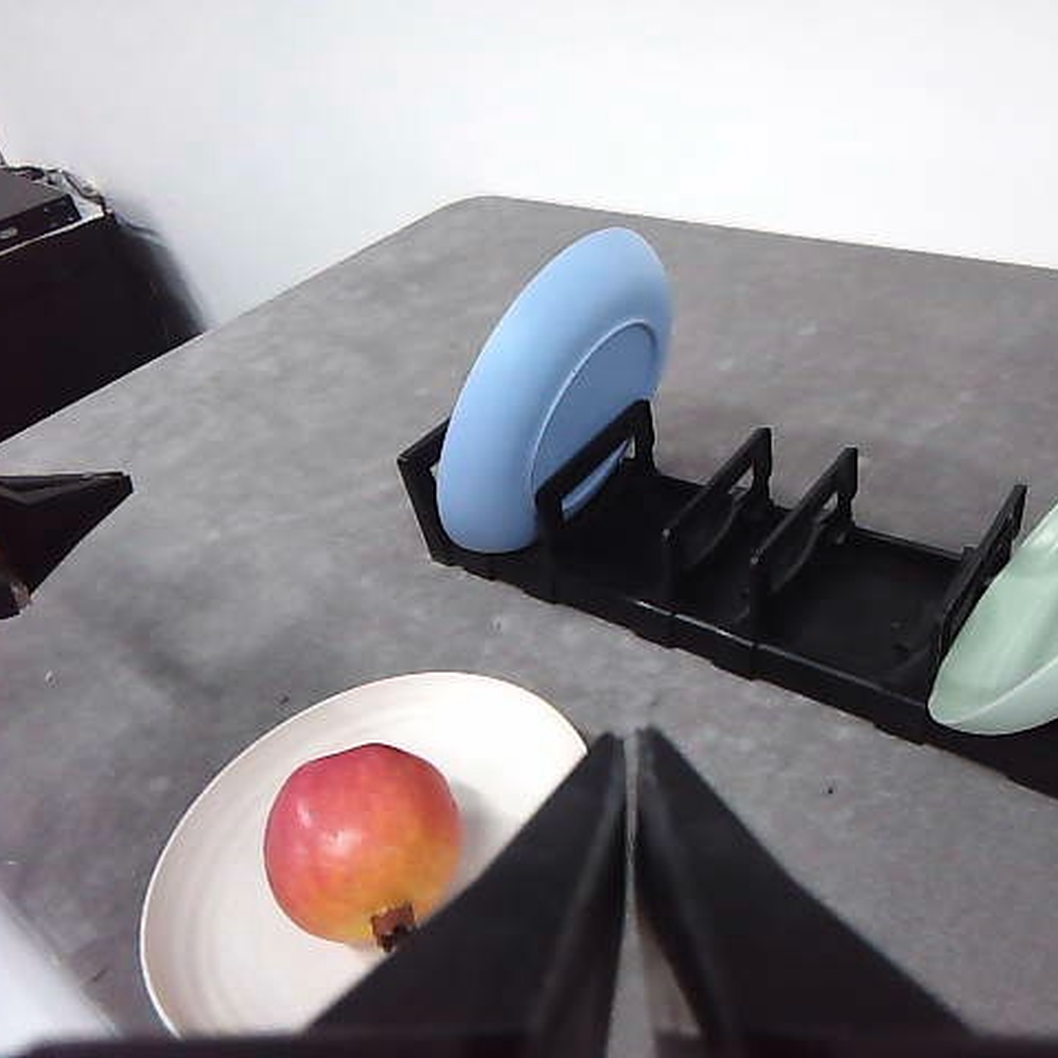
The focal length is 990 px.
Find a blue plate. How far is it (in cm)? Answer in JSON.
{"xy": [576, 351], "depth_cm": 49.2}
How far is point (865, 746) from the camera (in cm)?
46.6
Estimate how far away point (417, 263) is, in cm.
101.4
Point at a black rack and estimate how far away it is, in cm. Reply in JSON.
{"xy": [816, 605], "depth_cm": 53.1}
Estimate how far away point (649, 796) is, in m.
0.103
